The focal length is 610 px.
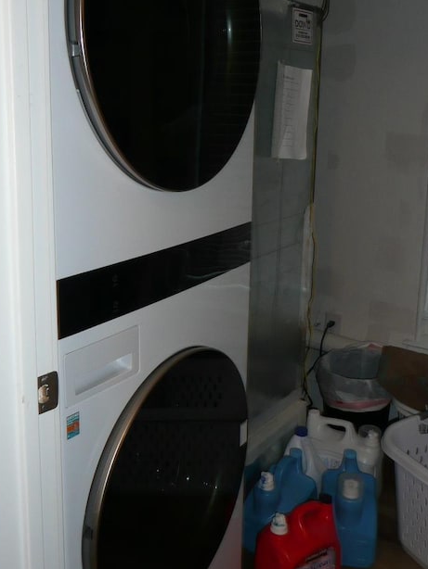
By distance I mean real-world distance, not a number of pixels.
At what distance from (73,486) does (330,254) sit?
1.69 metres

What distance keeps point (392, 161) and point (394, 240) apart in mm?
298

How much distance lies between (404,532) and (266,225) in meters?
1.01

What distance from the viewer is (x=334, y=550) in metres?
1.71

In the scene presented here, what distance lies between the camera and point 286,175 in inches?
74.5

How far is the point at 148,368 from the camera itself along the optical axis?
1139 millimetres

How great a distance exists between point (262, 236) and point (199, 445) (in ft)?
2.36

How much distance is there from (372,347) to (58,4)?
1.88 meters

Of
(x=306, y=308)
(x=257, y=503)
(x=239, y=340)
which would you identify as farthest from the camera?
(x=306, y=308)

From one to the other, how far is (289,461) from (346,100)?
4.41ft

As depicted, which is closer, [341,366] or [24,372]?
[24,372]

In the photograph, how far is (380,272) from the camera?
7.82 feet

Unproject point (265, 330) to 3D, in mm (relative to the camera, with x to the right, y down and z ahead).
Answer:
(163, 143, 1939)

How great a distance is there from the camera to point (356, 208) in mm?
2381

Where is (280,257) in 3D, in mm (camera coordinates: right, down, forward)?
(213, -88, 1956)

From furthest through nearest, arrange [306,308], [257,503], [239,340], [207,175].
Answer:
[306,308] → [257,503] → [239,340] → [207,175]

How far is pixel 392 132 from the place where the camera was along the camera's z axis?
7.37ft

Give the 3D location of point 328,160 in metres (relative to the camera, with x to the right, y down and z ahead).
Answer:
(0.45, -0.49, 2.42)

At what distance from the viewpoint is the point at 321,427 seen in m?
2.11

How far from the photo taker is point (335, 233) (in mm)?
2455

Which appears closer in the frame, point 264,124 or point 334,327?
point 264,124

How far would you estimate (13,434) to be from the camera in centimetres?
89

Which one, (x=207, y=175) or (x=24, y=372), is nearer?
(x=24, y=372)
